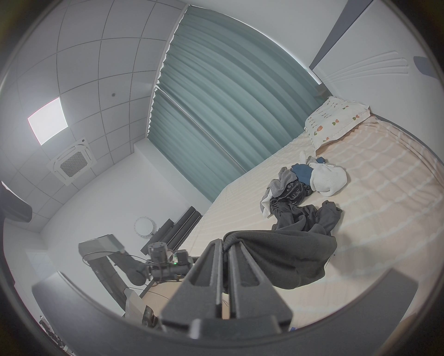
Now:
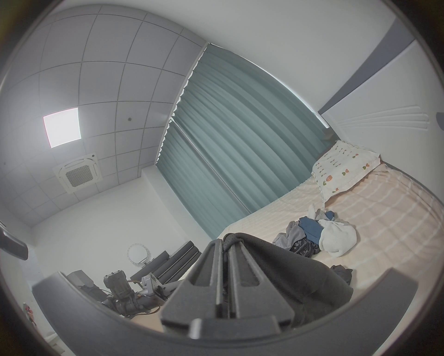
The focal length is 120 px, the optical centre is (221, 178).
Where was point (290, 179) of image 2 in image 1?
[283, 136]
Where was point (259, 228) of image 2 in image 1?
[255, 182]
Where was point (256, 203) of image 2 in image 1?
[251, 162]
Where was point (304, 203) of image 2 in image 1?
[297, 155]
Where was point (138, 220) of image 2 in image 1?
[139, 195]
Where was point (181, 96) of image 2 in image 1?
[164, 62]
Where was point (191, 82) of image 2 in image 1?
[173, 46]
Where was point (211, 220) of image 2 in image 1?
[209, 184]
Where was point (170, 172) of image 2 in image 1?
[163, 141]
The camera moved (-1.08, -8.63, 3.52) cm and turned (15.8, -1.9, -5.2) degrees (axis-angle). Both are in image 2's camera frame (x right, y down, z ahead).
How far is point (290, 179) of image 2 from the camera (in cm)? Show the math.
In image 1: (283, 136)
Lens distortion: too large to triangulate
Depth ≈ 153.7 cm
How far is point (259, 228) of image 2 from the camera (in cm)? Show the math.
In image 1: (255, 182)
Lens distortion: small
With the camera's turn undone = (255, 182) rotated by (-15.8, 1.9, 5.2) degrees = (259, 220)
Disparity in y = 220 - 228 = -8 px, too small to triangulate
Depth ≈ 106.9 cm
